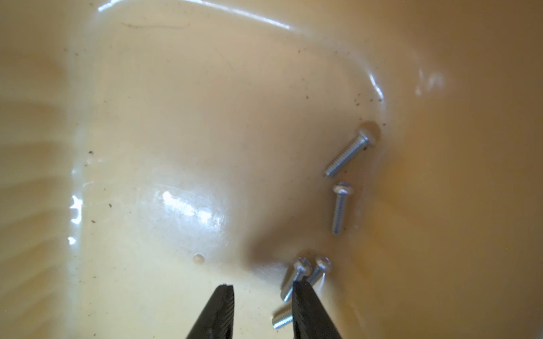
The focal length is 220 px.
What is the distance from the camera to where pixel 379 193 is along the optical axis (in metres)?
0.10

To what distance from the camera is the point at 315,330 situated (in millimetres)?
68

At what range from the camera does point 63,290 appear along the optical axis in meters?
0.12

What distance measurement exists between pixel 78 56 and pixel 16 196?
6.1cm

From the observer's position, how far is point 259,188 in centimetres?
10.8

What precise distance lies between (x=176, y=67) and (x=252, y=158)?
0.159 feet

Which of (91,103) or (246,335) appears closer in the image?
(91,103)

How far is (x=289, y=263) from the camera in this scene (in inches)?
4.56

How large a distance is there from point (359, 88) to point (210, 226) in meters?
0.09

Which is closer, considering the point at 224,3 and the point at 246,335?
the point at 224,3

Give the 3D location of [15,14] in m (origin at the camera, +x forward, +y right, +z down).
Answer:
(0.077, -0.092, -0.052)

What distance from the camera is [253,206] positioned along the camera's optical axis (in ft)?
0.36

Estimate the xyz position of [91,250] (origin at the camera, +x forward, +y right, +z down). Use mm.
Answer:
(115, -97, 41)

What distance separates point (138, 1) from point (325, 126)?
3.57 inches

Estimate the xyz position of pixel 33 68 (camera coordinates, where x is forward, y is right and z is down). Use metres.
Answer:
(0.085, -0.094, -0.037)

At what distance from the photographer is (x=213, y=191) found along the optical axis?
0.11 metres

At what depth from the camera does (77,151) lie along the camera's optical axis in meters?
0.10

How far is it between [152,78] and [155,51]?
0.01 meters

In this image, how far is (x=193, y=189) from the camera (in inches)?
4.26

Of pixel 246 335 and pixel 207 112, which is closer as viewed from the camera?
pixel 207 112

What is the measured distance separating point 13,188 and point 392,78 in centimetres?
16.1
